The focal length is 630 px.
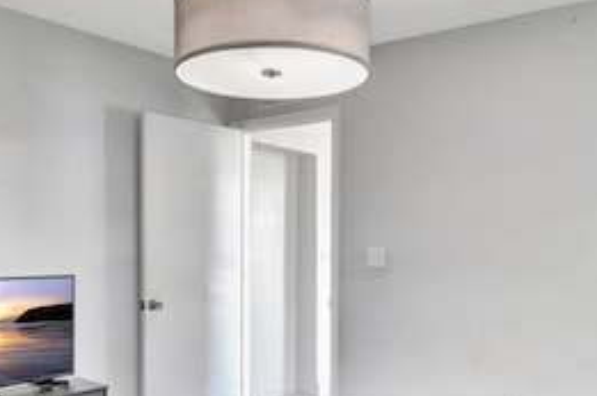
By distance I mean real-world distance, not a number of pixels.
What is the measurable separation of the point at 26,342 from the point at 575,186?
290 centimetres

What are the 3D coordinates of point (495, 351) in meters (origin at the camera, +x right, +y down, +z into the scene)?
(1.06, 0.83, 3.32)

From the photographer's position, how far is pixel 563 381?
10.1ft

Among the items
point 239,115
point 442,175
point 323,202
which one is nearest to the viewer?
point 442,175

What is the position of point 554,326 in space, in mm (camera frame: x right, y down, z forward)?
(1306, 660, 3135)

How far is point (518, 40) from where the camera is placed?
3.38 meters

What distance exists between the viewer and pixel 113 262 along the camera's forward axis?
12.7ft

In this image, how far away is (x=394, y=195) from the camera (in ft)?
12.4

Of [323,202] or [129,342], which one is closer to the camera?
[129,342]

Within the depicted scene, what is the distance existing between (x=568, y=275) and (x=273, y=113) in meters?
2.25

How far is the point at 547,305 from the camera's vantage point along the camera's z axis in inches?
125

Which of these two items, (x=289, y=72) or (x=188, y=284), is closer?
(x=289, y=72)

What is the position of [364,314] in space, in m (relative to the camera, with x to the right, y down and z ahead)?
(0.42, 0.74, 3.87)

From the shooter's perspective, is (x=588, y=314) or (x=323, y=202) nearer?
(x=588, y=314)

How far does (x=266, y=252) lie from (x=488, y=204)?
8.00 ft

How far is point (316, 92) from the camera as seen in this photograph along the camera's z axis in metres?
2.07

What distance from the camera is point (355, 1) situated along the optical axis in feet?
5.85

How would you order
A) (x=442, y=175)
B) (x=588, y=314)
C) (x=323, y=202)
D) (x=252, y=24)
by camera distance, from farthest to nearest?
(x=323, y=202) > (x=442, y=175) > (x=588, y=314) > (x=252, y=24)

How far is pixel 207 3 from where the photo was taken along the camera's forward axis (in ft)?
5.72

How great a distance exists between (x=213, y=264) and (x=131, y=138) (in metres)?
0.98

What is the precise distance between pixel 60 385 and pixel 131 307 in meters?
0.71

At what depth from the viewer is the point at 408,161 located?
3747 mm

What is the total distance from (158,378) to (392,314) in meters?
1.49
